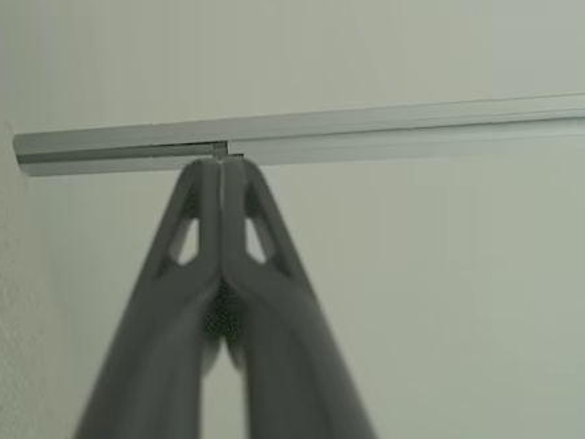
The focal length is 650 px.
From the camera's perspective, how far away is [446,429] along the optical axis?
102.7 centimetres

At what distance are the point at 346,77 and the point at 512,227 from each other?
29.4cm

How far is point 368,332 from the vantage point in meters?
0.922

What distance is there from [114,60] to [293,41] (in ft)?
0.652

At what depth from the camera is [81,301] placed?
0.876 metres

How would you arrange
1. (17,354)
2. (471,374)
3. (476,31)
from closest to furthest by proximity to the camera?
(17,354)
(476,31)
(471,374)

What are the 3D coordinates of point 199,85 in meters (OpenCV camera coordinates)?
(-0.104, -0.151, 0.713)

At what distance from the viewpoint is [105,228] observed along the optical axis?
0.816 meters

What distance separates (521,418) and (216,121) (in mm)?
643

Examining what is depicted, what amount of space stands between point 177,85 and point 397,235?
0.335 metres

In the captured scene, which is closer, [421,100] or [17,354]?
[17,354]

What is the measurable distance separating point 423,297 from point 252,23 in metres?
0.434

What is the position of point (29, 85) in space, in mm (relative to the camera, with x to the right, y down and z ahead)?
(-295, -150, 698)

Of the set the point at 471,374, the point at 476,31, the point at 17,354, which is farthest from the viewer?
the point at 471,374

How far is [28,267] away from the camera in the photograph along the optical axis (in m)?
0.425

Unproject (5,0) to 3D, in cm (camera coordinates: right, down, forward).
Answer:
(-30.4, -23.1, 64.3)

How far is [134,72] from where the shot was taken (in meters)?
0.700

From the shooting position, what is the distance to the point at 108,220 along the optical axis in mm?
809

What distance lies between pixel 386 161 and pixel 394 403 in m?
0.398

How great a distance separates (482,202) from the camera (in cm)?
81.9

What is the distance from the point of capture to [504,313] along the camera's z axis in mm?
912
